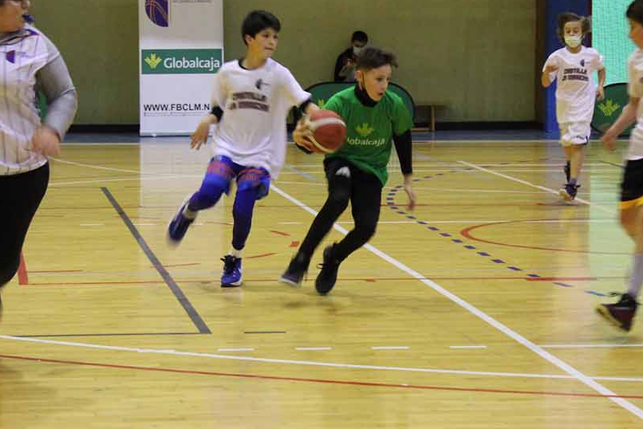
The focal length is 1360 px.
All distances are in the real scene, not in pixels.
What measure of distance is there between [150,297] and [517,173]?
25.2 ft

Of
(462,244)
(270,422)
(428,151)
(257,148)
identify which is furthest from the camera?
(428,151)

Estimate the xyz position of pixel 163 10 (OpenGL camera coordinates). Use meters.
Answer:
(-2.19, 2.82, -18.78)

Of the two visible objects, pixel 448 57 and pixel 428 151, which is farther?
pixel 448 57

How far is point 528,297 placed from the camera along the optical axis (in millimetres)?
7634

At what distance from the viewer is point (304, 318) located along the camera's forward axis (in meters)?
7.01

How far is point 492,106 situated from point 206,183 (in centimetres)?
1400

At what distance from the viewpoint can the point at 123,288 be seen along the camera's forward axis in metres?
7.88

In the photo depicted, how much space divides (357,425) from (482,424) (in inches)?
18.3

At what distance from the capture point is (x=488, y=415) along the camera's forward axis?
204 inches

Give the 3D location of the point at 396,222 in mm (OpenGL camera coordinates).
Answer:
(594, -60, -10869)

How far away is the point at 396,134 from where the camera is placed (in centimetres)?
746

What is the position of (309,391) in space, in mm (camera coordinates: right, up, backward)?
(-50, -713, -5527)

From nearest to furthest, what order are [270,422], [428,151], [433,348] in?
[270,422] < [433,348] < [428,151]

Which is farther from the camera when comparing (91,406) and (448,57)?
(448,57)

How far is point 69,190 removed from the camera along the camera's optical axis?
12.9 meters

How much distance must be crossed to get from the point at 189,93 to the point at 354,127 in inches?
467

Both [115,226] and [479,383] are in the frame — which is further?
[115,226]

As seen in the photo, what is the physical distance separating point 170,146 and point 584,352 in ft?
39.8

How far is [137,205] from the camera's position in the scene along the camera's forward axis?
1178cm

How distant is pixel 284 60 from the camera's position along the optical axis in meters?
20.4

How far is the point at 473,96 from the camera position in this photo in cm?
2096

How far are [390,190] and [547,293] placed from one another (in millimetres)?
5561
